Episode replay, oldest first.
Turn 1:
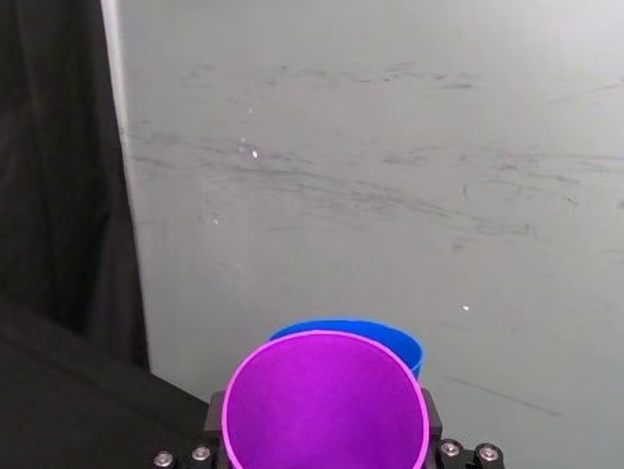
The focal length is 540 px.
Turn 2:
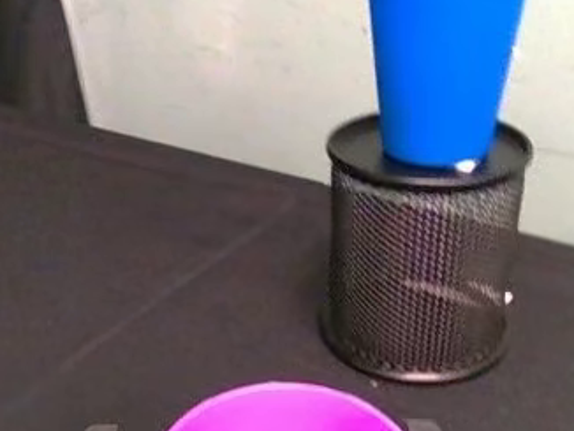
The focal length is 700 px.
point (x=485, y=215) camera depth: 11.0 in
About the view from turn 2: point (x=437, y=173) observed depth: 11.0 in
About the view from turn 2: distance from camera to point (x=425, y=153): 11.3 in
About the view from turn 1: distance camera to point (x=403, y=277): 25.8 in
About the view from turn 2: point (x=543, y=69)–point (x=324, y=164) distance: 10.9 in
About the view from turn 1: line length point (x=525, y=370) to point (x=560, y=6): 14.2 in
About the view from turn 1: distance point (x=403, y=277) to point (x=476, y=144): 7.1 in
